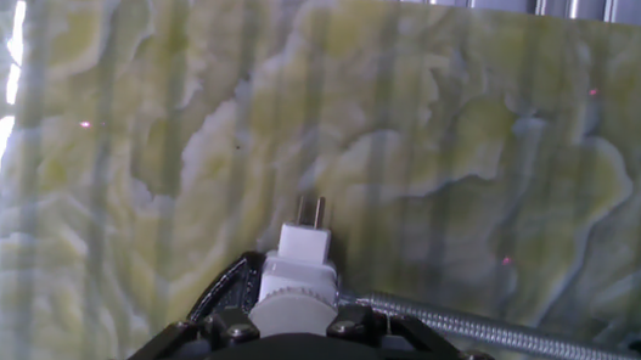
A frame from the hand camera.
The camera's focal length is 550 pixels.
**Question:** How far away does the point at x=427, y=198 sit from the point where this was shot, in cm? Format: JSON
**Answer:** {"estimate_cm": 32.4}

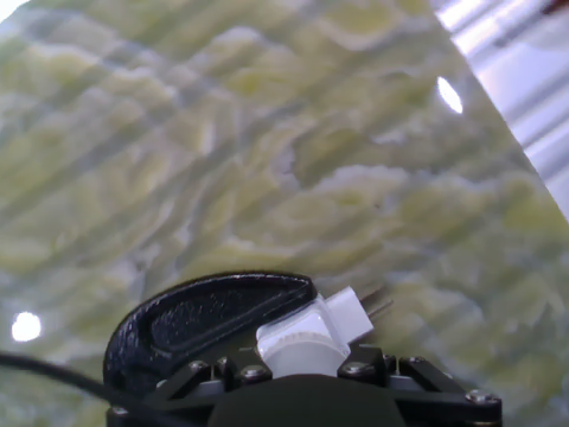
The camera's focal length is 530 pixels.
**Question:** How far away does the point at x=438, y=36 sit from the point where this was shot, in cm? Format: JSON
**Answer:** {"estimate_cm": 31.7}

